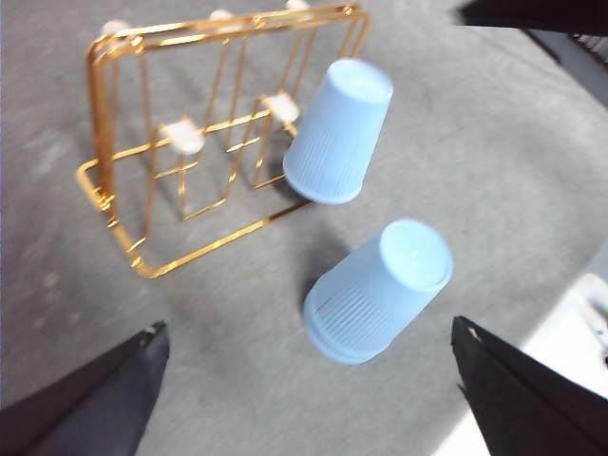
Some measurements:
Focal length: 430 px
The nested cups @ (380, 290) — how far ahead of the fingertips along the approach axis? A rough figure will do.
17 cm
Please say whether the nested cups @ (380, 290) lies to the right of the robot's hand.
Yes
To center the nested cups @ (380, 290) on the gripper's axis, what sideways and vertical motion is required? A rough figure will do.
Right by 5 cm; down by 8 cm
